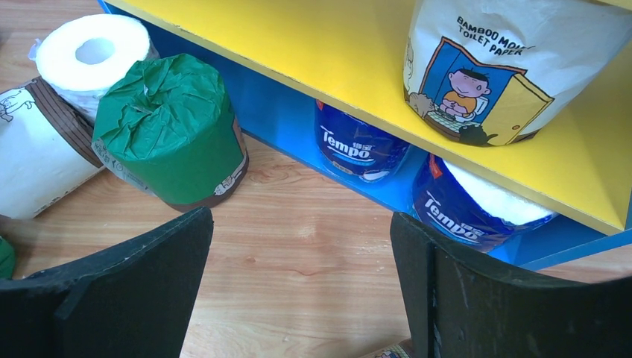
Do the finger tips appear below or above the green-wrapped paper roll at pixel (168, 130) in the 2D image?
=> below
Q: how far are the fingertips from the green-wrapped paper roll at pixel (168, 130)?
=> approximately 0.170m
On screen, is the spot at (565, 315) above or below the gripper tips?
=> below
